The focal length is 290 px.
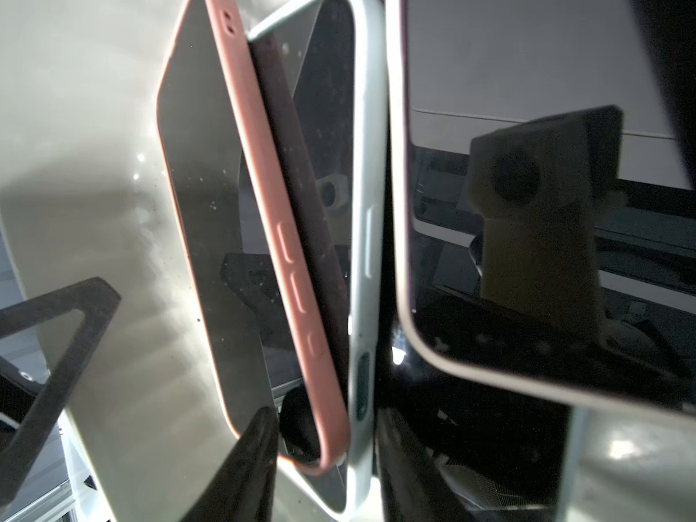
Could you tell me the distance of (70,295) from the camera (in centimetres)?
13.0

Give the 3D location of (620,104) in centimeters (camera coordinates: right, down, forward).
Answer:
(5.3, -2.9, 6.0)

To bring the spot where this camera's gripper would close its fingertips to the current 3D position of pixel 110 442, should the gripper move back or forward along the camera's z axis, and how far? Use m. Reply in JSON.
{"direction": "forward", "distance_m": 0.041}

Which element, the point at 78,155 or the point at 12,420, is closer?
the point at 12,420

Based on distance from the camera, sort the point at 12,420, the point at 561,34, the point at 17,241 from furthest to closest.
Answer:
the point at 17,241
the point at 12,420
the point at 561,34

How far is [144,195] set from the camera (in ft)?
0.551

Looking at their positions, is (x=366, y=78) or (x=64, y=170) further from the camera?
(x=64, y=170)

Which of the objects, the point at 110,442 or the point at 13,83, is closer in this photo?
the point at 13,83

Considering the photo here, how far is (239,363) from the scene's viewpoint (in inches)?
4.76

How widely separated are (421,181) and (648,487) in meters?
0.089

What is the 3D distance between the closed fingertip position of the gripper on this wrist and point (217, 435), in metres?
0.110

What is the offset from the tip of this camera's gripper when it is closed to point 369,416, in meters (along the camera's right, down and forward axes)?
(0.011, -0.002, 0.002)

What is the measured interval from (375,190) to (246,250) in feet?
0.179

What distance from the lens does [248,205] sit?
0.333 feet

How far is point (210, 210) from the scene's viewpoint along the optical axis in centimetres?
11.6

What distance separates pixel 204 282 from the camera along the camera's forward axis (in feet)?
0.421

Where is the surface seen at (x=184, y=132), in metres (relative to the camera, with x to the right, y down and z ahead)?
(-0.068, -0.050, 0.117)

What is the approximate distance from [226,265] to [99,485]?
4.55 inches

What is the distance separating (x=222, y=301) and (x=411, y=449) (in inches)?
3.45

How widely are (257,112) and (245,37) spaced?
0.96 inches

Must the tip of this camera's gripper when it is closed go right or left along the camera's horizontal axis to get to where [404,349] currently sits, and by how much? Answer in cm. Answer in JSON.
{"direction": "right", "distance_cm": 2.1}

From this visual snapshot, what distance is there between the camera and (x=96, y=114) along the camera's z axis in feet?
0.449

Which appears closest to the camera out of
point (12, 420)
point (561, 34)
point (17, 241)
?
point (561, 34)

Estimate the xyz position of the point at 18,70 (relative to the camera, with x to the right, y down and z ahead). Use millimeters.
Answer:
(-129, -70, 107)

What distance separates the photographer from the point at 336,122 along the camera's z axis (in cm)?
7.8

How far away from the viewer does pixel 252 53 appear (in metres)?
0.090

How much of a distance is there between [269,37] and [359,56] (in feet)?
0.116
